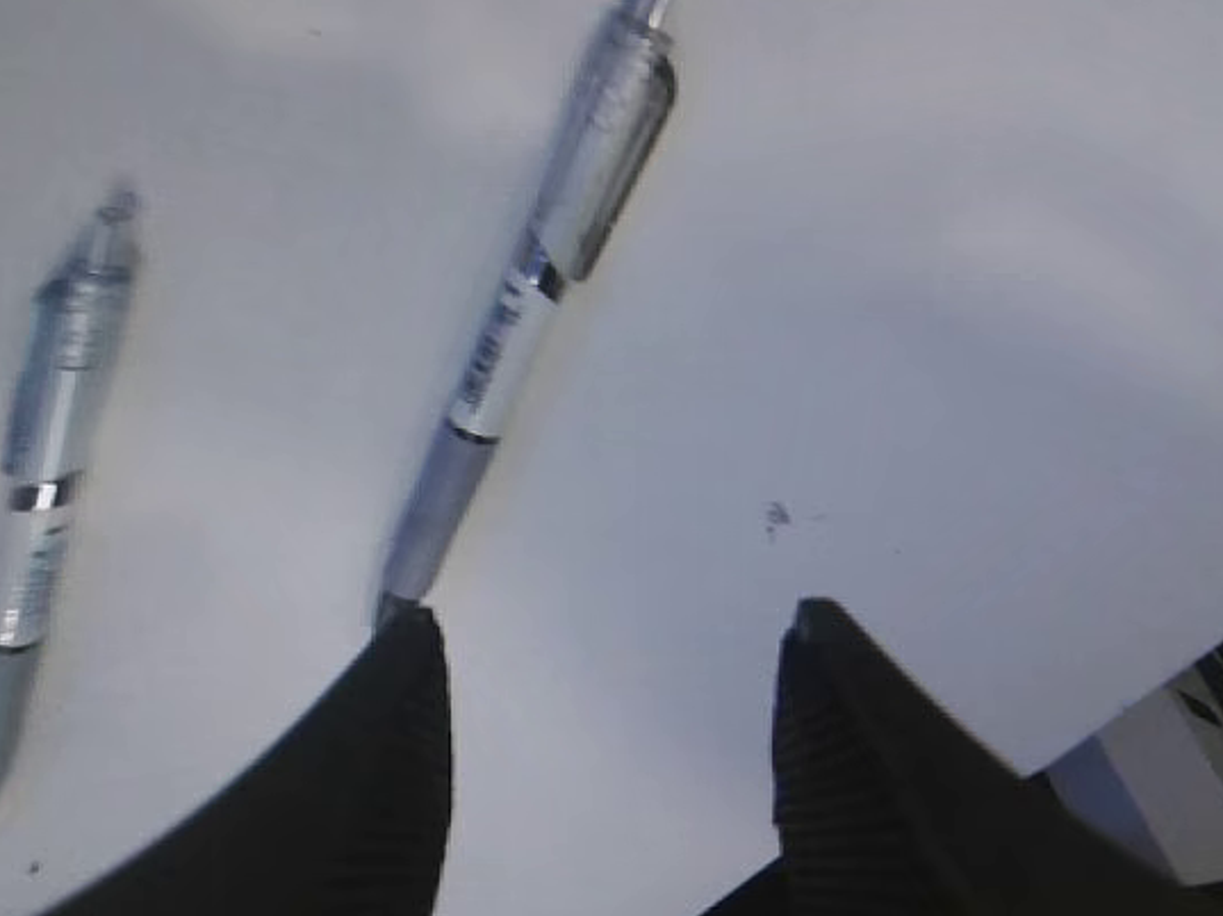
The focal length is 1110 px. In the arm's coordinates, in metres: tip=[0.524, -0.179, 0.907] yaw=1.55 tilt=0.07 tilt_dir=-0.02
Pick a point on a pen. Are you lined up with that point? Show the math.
Pen: at (534, 308)
Spot straight below the gripper: (595, 272)
Gap right in the image ≈ -0.011 m
Gap up in the image ≈ -0.005 m
Image right, in the arm's axes = (cos(yaw), sin(yaw)) = (cos(1.55), sin(1.55)) = (0.021, 1.000)
Image up, in the arm's axes = (-sin(yaw), cos(yaw)) = (-1.000, 0.021)
Move = gap right · image right + gap up · image up = -0.011 · (0.021, 1.000) + (-0.005) · (-1.000, 0.021) = (0.005, -0.011) m
Target = tip + move = (0.524, -0.179) + (0.005, -0.011) = (0.529, -0.190) m
Length of the move = √(0.005² + (-0.011)²) = 0.012 m
Lined up (within 0.02 m)? 0.012 < 0.02, so yes
